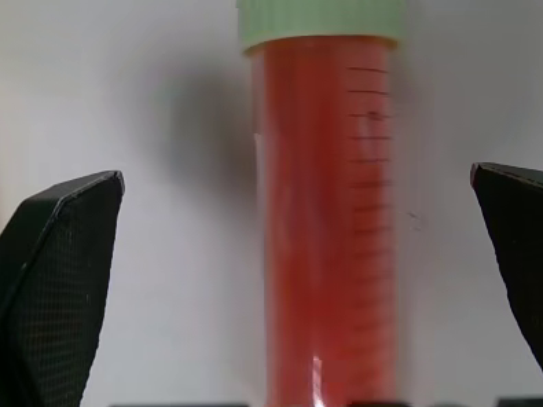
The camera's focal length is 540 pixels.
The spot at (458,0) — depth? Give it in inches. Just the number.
4.6

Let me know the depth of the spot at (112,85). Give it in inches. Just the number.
5.0

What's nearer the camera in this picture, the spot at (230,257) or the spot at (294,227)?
spot at (294,227)

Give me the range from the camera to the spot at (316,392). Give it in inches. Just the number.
4.4

